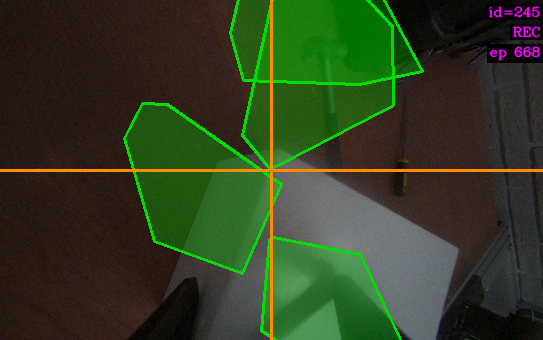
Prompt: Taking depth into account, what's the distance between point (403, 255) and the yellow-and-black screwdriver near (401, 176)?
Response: 0.260 m

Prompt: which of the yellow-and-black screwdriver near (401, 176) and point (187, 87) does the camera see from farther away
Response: the yellow-and-black screwdriver near (401, 176)

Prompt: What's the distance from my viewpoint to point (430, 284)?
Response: 0.124 m

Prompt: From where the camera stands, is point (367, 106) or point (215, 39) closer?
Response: point (215, 39)

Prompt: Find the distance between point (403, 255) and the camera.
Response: 0.116 m

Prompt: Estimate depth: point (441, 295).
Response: 0.128 m

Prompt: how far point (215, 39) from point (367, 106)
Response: 0.232 m

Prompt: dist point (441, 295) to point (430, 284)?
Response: 0.014 m

